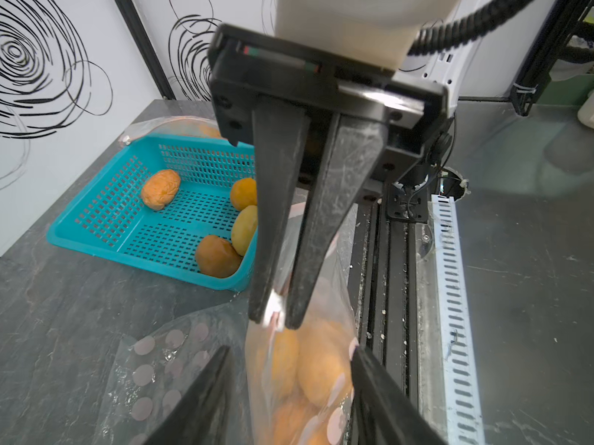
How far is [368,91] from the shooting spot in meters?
0.100

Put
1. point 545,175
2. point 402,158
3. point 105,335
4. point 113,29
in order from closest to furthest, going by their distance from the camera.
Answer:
point 402,158, point 105,335, point 545,175, point 113,29

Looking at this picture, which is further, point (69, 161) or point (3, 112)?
point (69, 161)

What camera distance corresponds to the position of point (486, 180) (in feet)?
1.614

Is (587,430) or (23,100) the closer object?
(587,430)

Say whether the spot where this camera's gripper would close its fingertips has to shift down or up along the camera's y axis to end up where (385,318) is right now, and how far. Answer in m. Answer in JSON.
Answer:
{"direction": "down", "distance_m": 0.083}

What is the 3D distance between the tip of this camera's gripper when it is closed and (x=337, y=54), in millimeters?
114

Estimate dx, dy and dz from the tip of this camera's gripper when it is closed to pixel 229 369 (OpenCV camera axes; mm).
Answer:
(-22, -4, -9)

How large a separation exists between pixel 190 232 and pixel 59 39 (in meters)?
0.536

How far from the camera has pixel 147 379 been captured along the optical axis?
0.346 meters

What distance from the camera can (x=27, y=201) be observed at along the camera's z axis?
0.541 m

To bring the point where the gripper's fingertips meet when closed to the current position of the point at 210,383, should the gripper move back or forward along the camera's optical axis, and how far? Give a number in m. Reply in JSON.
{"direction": "back", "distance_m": 0.021}

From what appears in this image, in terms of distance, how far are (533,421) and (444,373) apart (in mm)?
93

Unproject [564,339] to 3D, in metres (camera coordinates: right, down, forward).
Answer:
(0.348, 0.143, 0.328)

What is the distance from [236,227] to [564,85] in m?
0.779

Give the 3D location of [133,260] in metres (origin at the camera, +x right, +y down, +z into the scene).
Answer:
(-0.225, 0.050, 0.339)

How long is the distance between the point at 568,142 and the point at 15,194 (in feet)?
3.843

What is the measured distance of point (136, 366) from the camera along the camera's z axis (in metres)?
0.356

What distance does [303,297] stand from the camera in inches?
3.81

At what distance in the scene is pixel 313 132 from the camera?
4.20 inches

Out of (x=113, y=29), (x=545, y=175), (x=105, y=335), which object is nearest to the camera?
(x=105, y=335)

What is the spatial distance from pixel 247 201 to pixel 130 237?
0.830ft

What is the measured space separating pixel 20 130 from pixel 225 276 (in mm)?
558

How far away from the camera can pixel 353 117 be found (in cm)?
9.3

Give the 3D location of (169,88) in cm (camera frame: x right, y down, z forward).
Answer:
(-44.0, -43.2, 85.3)

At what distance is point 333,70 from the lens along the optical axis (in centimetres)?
9.7

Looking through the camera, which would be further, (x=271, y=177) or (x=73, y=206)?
(x=73, y=206)
